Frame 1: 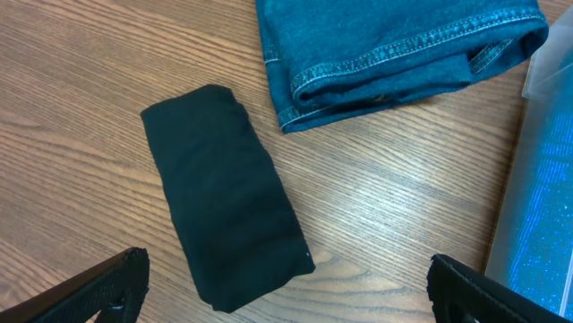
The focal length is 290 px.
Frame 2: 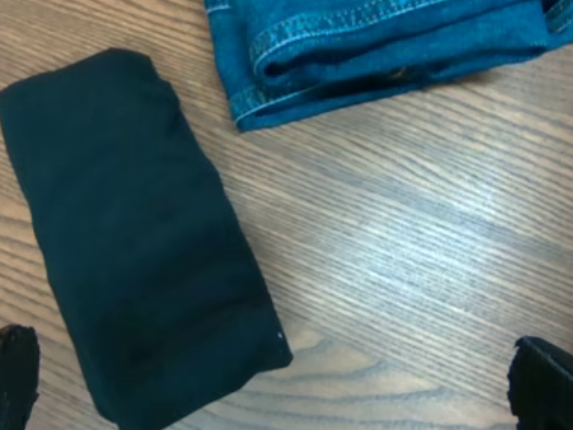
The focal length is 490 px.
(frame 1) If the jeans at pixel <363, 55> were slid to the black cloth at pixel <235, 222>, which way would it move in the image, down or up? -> down
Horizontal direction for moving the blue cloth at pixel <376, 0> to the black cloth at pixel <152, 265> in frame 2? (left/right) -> left
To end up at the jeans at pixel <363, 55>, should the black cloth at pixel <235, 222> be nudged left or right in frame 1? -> right
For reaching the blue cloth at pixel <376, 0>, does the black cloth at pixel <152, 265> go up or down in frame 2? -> up
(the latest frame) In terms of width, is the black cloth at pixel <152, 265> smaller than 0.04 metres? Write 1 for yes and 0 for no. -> 0
